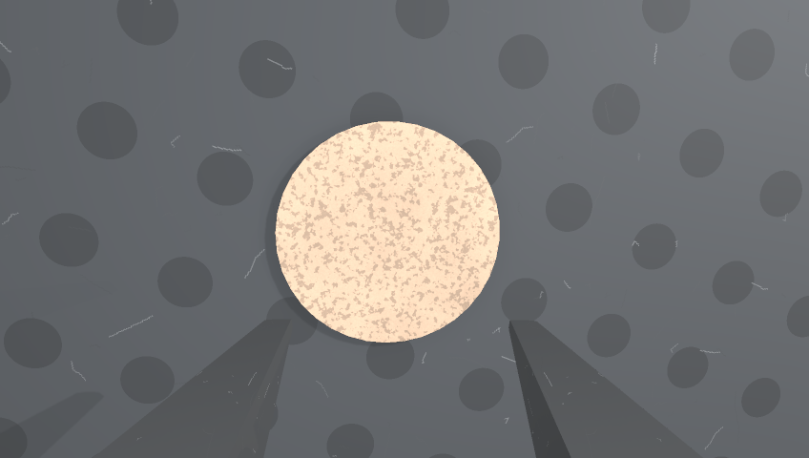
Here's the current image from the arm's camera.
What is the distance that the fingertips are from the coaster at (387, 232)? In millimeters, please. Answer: 66 millimeters.
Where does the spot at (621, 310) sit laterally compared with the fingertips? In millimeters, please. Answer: 114 millimeters right.
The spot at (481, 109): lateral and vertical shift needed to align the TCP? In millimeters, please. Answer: 37 millimeters right, 45 millimeters up.
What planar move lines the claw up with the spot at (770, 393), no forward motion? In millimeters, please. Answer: 206 millimeters right, 104 millimeters down.
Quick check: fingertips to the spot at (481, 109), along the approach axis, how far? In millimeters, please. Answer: 94 millimeters.
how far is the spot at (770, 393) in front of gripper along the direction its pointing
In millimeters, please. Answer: 56 millimeters.
